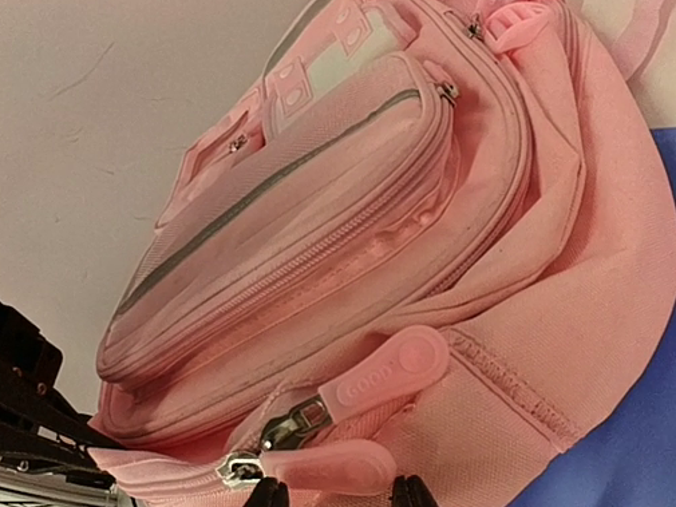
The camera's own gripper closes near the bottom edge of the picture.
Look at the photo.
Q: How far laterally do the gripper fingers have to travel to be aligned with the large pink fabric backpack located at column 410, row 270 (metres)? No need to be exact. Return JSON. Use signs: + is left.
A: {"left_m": -0.02}
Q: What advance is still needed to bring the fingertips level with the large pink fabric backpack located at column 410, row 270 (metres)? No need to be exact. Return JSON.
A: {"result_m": 0.07}
